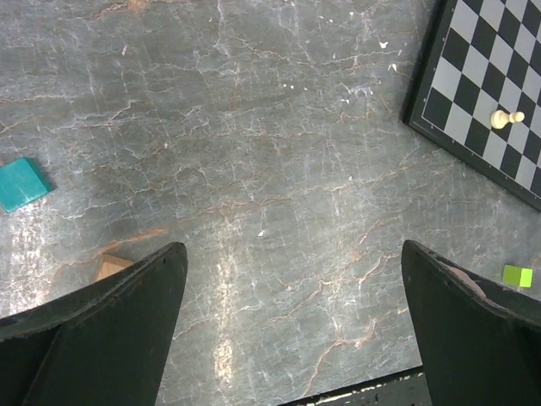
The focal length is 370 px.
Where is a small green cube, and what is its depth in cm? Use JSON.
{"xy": [16, 182], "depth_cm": 21.9}
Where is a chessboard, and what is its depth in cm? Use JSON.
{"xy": [513, 49], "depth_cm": 44.5}
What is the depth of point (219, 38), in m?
0.296
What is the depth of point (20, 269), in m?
0.242
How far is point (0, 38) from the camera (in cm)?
23.1
